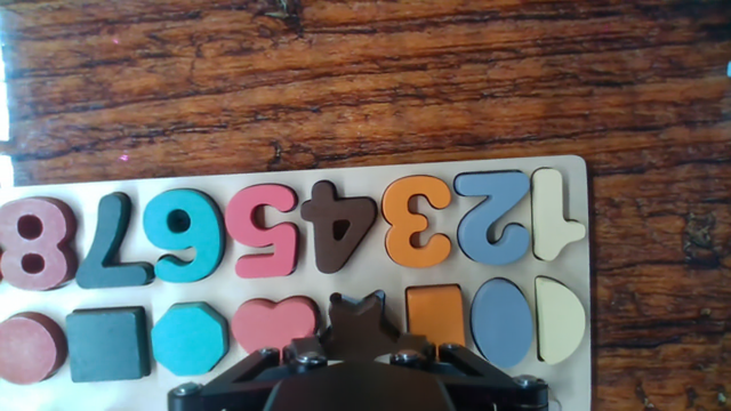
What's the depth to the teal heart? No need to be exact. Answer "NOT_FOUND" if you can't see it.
NOT_FOUND
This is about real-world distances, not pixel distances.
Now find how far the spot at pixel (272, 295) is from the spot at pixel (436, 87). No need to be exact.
Roughly 13 cm.
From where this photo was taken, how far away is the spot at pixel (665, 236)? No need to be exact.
Roughly 27 cm.
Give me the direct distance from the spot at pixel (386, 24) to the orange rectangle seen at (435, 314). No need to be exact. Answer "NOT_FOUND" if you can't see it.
Roughly 15 cm.
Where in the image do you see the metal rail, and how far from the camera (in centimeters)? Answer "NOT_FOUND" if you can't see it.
NOT_FOUND
